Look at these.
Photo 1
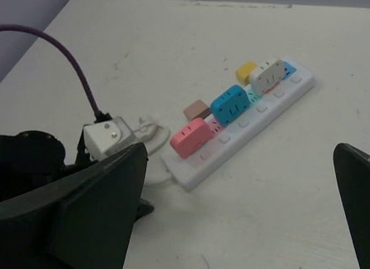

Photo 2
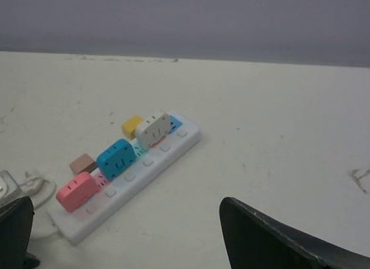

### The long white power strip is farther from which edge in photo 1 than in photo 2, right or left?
left

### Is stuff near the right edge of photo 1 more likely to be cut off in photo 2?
no

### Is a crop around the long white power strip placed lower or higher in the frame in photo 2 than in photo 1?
lower

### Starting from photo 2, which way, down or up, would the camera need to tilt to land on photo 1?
down

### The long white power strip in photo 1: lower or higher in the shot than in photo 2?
higher

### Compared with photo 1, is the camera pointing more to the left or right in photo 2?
right

